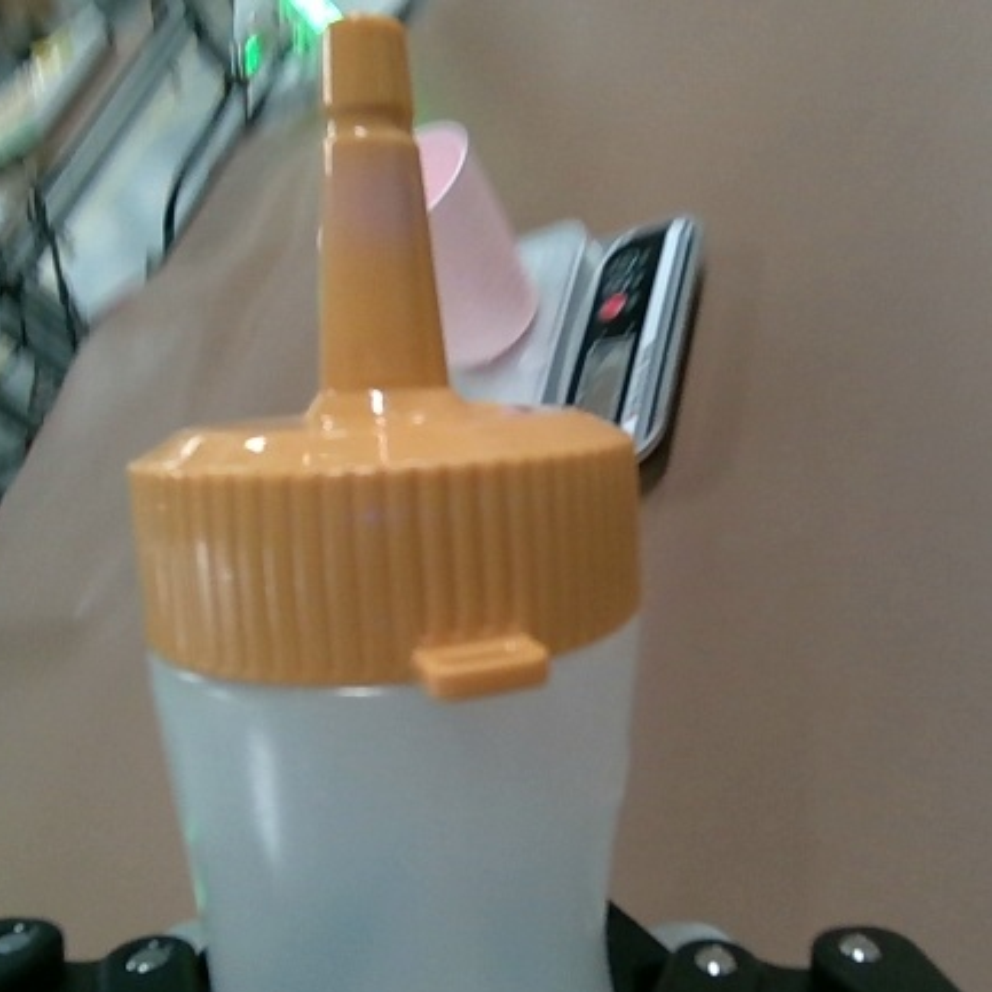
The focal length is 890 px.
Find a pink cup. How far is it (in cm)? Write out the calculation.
Position in the image: (486, 292)
Opposite edges: (466, 132), (496, 359)
Size in pixels = sqrt((496 - 466)^2 + (359 - 132)^2) = 229 px
Physical size: about 9.8 cm
Depth = focal length * physical size / size in pixels = 890 * 9.8 / 229 = 38.1 cm
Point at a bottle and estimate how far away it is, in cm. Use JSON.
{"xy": [390, 578], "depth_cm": 7.5}
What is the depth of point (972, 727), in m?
0.26
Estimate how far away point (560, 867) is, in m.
0.10
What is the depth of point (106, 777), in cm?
47.9
